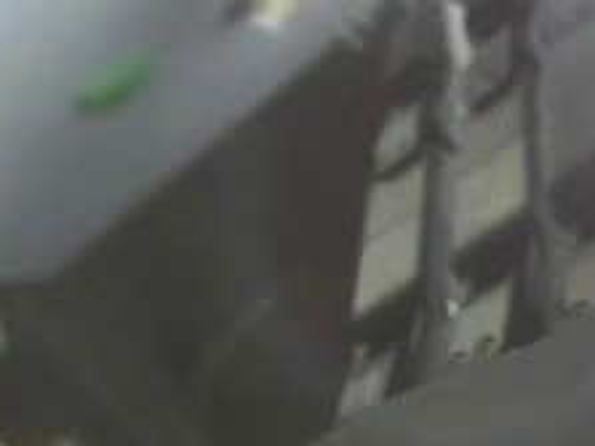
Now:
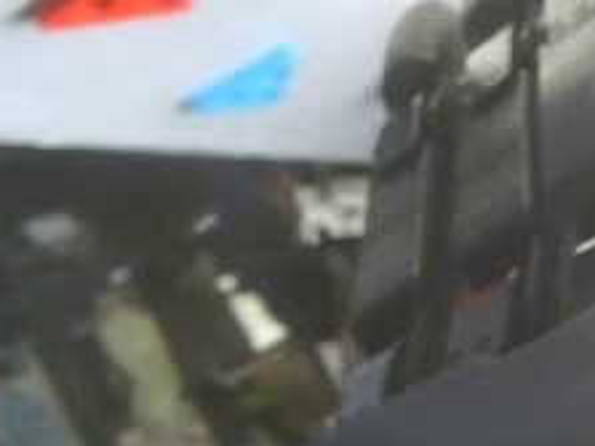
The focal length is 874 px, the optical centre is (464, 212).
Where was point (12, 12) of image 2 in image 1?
out of view
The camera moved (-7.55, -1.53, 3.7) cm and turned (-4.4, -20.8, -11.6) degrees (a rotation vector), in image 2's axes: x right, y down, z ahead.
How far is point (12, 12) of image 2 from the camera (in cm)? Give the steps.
Same point in image 1: out of view, so can't triangulate
Depth by eye ≈ 25.9 cm
